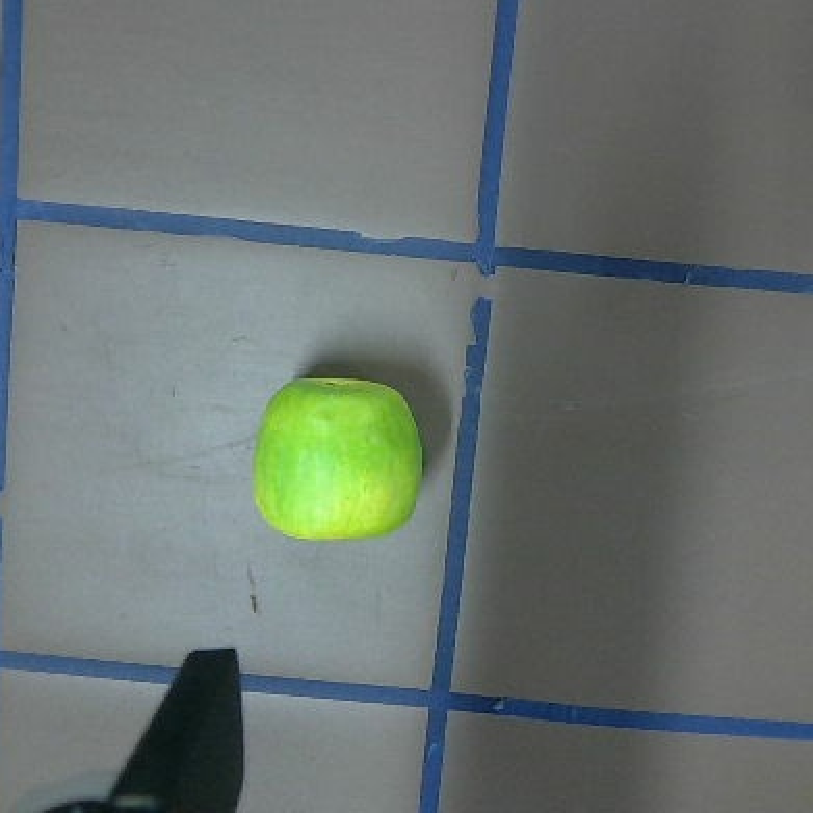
> Tell me the sideways distance I'd have to cover to line up with the apple at (339,443). In cm, please.
6.6 centimeters to the left
> how far forward must the claw go to be level with the apple at (339,443)
In cm, please.
Around 26.9 centimeters
